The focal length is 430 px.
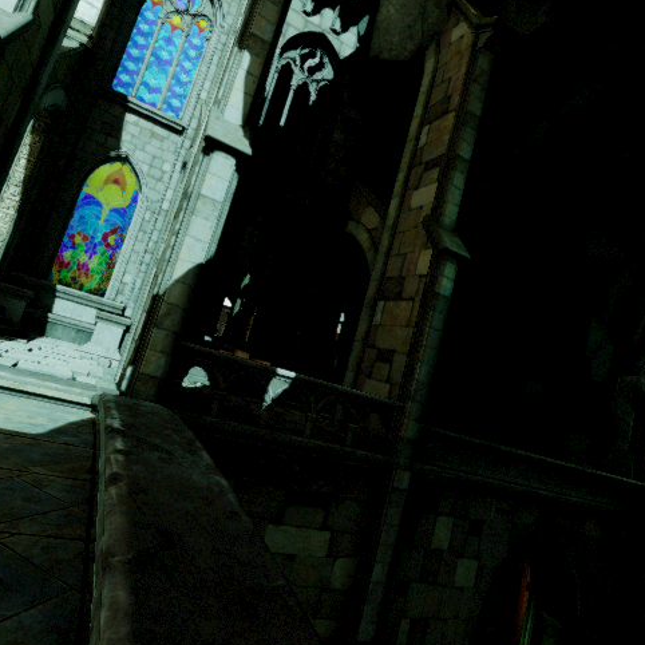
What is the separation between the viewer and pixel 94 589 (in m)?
1.66

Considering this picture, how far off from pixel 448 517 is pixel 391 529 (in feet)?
6.13

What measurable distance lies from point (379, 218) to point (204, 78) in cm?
741

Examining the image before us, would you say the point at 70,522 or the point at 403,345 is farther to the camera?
the point at 403,345

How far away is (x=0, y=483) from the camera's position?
250 cm

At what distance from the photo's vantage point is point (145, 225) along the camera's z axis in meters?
12.8

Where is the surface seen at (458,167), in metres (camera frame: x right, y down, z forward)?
(3.43, -3.99, 11.08)

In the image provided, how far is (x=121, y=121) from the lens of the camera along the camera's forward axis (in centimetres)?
1233

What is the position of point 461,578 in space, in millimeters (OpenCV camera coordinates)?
(3272, 6142, 11106)

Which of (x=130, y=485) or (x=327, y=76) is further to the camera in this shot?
(x=327, y=76)

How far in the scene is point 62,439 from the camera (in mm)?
3632

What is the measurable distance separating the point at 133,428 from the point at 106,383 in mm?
5898

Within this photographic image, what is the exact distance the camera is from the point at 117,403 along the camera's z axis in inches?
169

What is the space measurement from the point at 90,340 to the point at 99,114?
6816mm

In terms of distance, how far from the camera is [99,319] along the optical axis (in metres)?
11.7

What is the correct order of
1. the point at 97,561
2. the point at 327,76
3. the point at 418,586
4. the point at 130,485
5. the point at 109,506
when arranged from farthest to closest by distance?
the point at 327,76 > the point at 418,586 > the point at 130,485 > the point at 109,506 > the point at 97,561

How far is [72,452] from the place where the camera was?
337cm

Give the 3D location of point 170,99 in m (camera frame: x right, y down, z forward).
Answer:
(-7.33, -10.72, 19.35)

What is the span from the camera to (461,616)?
11132 millimetres

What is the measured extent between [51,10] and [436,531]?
14.0 meters

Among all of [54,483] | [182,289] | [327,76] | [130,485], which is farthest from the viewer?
[327,76]

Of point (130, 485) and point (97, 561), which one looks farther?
point (130, 485)

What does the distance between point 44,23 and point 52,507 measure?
946cm
